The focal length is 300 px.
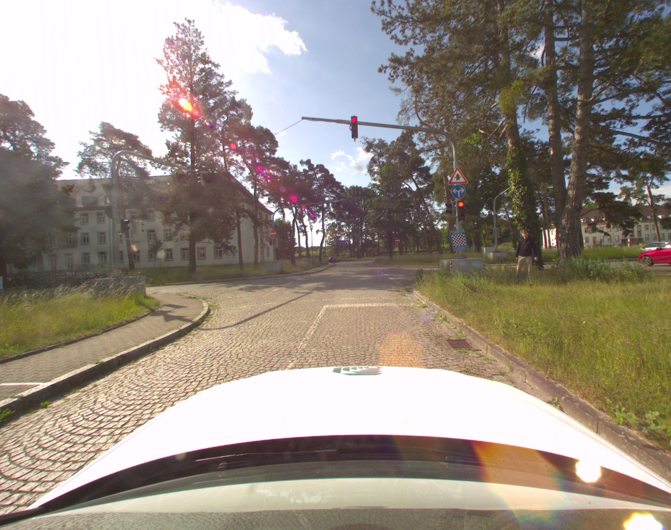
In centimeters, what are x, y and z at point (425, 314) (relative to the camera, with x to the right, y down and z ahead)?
(232, 125, 766)

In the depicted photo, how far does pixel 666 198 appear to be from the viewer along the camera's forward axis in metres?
62.3

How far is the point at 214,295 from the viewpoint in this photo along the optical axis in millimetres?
14989

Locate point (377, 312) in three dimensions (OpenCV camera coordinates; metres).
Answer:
(1.14, 1.23, 7.93)

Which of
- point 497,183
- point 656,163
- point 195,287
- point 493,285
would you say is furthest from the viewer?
point 497,183

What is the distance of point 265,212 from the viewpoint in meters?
65.0

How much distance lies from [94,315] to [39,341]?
5.75ft

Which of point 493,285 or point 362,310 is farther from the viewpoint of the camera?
point 493,285

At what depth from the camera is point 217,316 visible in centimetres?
945

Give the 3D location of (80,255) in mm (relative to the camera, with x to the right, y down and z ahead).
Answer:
(-44925, -1763, 56017)

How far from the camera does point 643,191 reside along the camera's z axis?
6537 cm

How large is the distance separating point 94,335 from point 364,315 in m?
5.90

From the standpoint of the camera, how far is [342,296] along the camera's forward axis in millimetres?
11077

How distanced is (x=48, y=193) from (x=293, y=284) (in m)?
26.2

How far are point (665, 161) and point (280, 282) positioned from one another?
2061 cm

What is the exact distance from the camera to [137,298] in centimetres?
1098

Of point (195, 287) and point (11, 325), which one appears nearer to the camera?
point (11, 325)

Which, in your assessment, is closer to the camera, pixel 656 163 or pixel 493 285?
pixel 493 285

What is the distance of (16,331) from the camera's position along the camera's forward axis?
19.8 feet

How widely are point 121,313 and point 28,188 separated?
2605cm

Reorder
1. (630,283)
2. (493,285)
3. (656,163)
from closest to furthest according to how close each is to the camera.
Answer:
(630,283) → (493,285) → (656,163)

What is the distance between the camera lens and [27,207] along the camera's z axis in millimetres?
25100

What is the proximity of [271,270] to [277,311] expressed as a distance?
21.4m
